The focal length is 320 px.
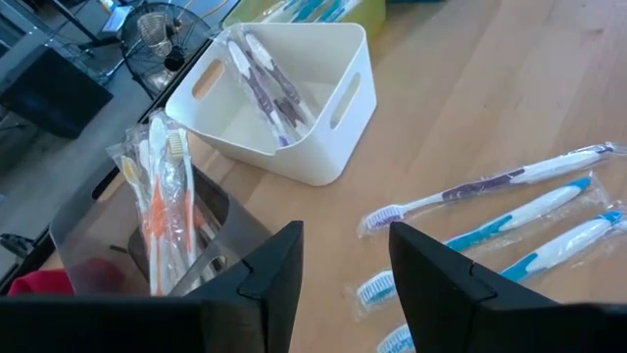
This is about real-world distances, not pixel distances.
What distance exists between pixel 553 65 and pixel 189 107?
368 millimetres

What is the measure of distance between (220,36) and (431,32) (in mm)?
243

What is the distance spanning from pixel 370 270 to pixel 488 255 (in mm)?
87

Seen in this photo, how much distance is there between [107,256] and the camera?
0.36 m

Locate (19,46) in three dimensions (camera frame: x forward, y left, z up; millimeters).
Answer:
(2410, 2277, 1020)

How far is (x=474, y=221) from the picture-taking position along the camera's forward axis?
24.4 cm

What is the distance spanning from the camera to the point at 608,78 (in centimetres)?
25.8

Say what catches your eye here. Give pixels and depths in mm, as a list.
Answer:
- grey bin (96, 235): 351 mm

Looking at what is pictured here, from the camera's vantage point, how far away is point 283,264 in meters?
0.07

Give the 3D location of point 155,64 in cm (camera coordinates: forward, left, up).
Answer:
(179.7, 92.0, 66.0)

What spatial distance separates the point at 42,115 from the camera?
7.648 feet

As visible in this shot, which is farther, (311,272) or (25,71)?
(25,71)

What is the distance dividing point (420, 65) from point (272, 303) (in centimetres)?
33.8

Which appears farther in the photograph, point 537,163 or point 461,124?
point 461,124

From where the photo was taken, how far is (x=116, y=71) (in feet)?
8.95

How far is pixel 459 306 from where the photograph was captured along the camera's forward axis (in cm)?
6.3

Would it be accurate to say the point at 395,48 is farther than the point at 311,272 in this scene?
Yes

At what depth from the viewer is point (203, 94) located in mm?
389
